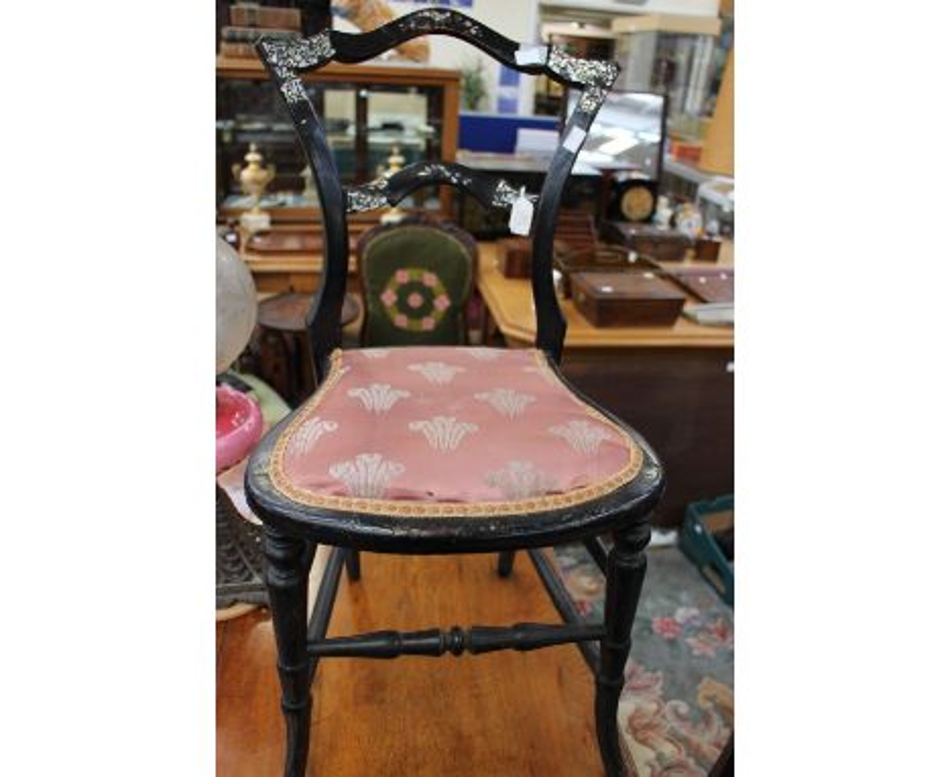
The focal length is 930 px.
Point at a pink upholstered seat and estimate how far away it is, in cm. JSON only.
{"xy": [450, 436], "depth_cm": 87.7}
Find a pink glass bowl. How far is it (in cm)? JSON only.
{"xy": [234, 426], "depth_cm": 121.0}
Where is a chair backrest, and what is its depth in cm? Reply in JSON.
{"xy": [424, 175], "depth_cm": 106.5}
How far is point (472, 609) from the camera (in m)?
1.30
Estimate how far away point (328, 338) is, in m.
1.06
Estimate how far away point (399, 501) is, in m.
0.81
